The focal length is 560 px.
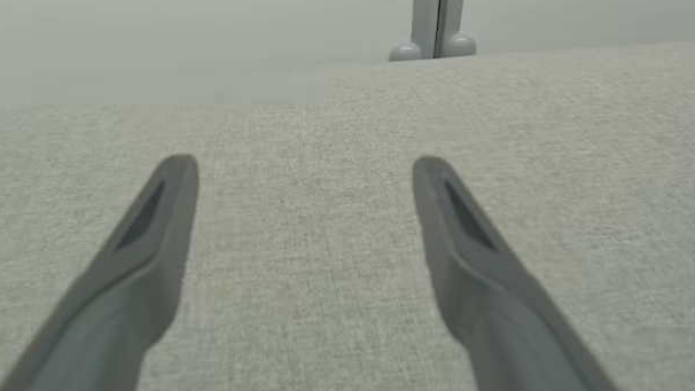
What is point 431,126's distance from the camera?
0.946 feet

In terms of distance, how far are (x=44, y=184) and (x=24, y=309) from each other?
80mm

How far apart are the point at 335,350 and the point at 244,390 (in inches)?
1.20

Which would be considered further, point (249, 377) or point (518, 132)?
point (518, 132)

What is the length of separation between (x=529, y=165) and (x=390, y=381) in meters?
0.128

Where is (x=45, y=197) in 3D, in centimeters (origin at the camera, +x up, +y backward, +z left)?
(-0.1, -24.9, 13.7)

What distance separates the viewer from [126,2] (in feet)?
1.899

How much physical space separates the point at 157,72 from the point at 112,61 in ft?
0.168

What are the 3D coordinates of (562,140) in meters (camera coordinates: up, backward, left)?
(0.027, -0.276, -0.104)

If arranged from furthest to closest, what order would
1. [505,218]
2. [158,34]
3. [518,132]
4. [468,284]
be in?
[158,34], [518,132], [505,218], [468,284]

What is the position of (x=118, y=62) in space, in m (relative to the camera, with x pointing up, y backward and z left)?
(0.152, -0.621, 0.263)

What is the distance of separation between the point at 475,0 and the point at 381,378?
56.7cm

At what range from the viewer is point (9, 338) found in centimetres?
19.0

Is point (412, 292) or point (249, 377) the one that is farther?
point (412, 292)

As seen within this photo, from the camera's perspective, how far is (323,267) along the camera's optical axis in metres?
0.211

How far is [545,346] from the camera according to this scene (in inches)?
2.77

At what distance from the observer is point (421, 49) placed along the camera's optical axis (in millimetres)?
666

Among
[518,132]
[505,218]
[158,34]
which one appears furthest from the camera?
[158,34]

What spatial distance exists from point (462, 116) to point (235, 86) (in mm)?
141

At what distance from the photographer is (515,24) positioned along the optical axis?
67.4 cm

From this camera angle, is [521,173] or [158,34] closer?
[521,173]

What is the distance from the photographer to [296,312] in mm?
197

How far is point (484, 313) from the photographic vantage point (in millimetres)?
78
